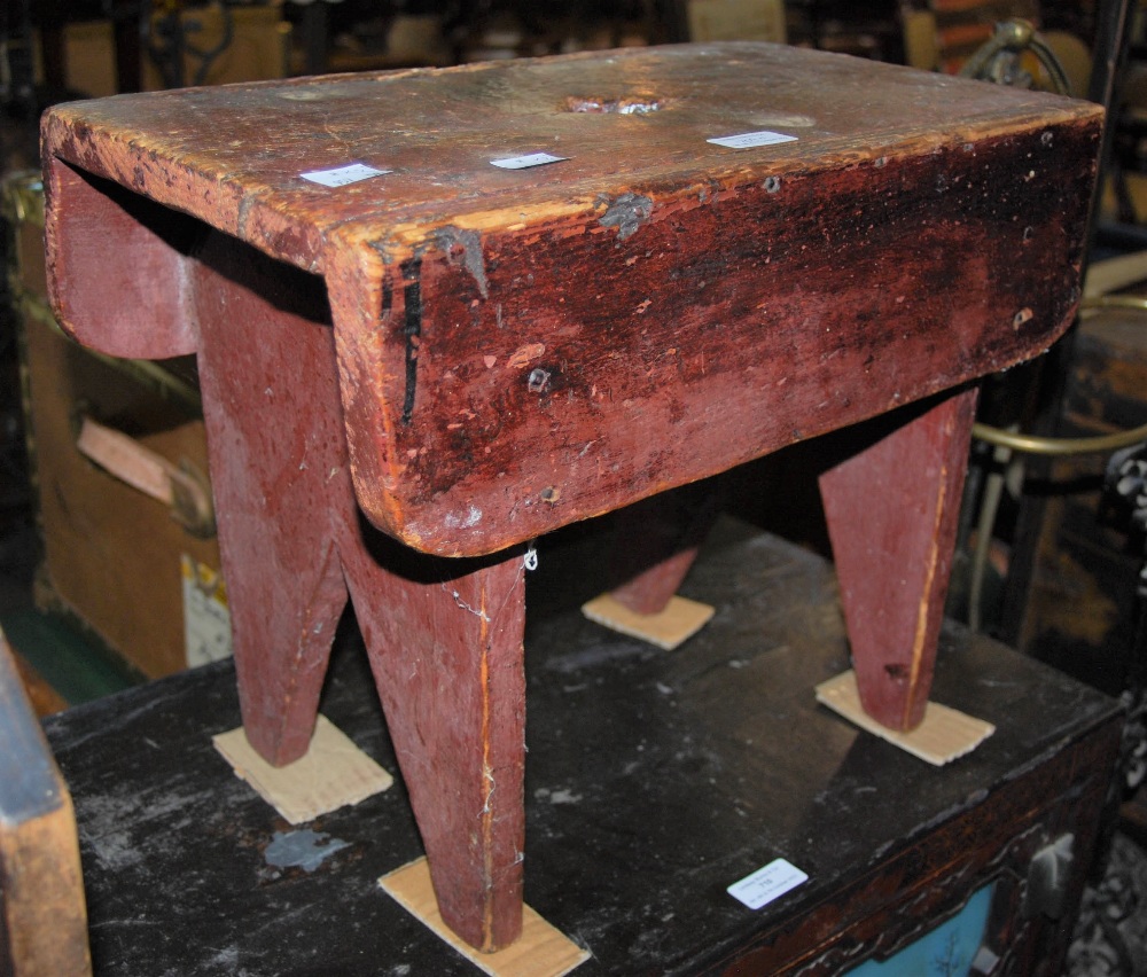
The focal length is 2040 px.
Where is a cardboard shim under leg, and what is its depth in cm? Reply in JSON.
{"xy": [918, 742], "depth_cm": 99.0}
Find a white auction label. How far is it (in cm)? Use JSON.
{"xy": [751, 139], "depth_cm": 79.6}
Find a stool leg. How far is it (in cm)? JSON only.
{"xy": [273, 482], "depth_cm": 86.2}
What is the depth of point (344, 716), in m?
1.003
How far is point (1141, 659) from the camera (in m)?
1.103
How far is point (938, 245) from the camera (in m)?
0.827
